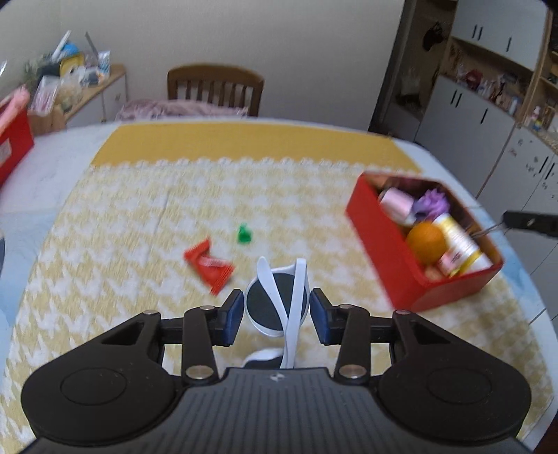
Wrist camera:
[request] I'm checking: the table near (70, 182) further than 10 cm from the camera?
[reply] Yes.
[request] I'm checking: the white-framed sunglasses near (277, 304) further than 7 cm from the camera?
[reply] Yes.
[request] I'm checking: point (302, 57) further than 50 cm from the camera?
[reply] Yes.
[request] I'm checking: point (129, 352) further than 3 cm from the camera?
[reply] Yes.
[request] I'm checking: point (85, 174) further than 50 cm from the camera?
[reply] No.
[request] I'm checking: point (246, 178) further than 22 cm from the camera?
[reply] Yes.
